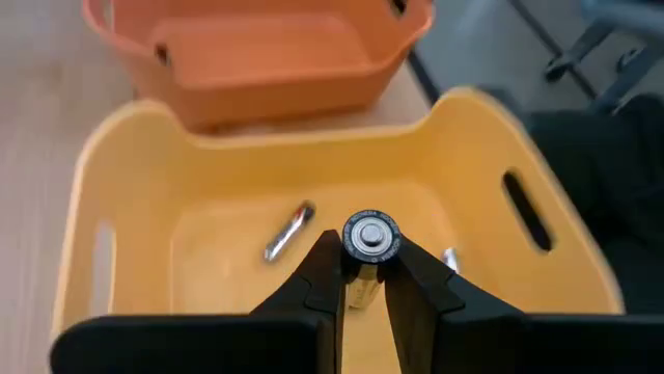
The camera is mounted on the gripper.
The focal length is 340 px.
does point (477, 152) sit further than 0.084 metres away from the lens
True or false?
true
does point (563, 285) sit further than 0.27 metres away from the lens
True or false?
false
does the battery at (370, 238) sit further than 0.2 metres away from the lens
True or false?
false
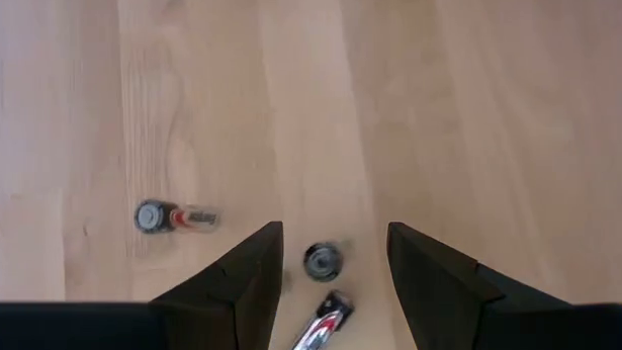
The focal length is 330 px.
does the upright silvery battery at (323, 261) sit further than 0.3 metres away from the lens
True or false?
false
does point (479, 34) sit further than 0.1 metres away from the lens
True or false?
true
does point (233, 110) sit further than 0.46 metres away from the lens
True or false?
false
